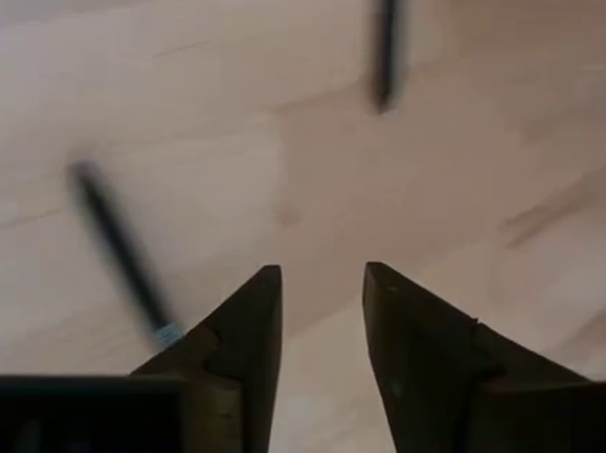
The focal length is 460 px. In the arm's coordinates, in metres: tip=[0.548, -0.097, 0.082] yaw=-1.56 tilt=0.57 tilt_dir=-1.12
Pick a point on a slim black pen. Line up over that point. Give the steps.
Slim black pen: pixel (122, 253)
Spot straight below the gripper: (194, 232)
Offset right in the picture ~ -0.028 m
Offset up in the picture ~ -0.005 m
Picture right, in the arm's axes = (cos(yaw), sin(yaw)) = (cos(-1.56), sin(-1.56)) = (0.011, -1.000)
Picture up, in the arm's axes = (-sin(yaw), cos(yaw)) = (1.000, 0.011)
Move = offset right * picture right + offset up * picture up = -0.028 * (0.011, -1.000) + (-0.005) * (1.000, 0.011) = (-0.005, 0.028) m
Target = tip + move = (0.548, -0.097) + (-0.005, 0.028) = (0.543, -0.069) m
Distance to move = sqrt((-0.005)**2 + 0.028**2) = 0.028 m
Already lined up (within 0.02 m)? 0.028 >= 0.02, so no
